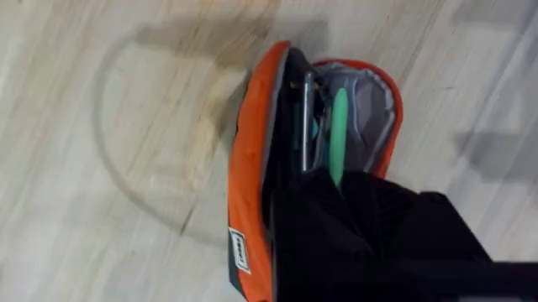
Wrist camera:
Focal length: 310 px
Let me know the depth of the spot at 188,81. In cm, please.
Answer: 27 cm
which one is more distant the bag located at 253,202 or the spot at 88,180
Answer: The spot at 88,180
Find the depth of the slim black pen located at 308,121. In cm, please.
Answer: 24 cm
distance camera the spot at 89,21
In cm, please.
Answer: 26 cm
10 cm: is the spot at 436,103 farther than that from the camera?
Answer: Yes
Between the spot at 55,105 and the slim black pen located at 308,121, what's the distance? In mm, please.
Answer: 217 mm
